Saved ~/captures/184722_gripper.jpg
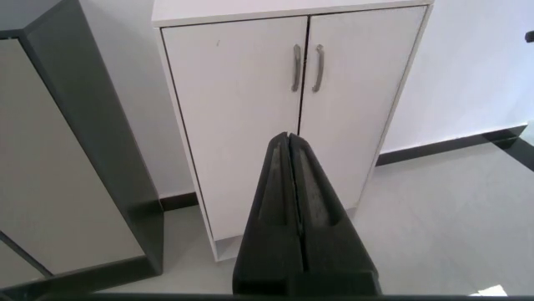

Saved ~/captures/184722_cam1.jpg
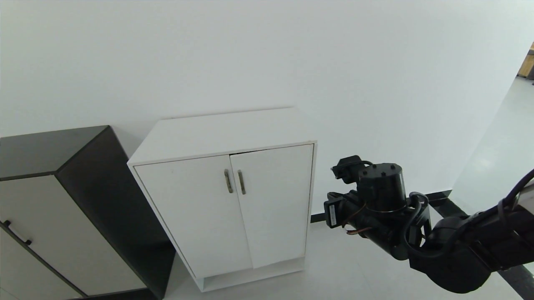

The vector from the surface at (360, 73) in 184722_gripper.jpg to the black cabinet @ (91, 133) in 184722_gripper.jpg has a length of 64.7 cm.
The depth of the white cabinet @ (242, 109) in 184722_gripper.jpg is 62.4 cm.
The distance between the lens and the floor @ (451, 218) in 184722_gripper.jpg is 115.6 cm.
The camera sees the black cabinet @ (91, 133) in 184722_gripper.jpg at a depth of 61.4 cm.
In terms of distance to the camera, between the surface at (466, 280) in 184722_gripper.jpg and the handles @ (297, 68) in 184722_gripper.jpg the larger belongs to the surface at (466, 280) in 184722_gripper.jpg.
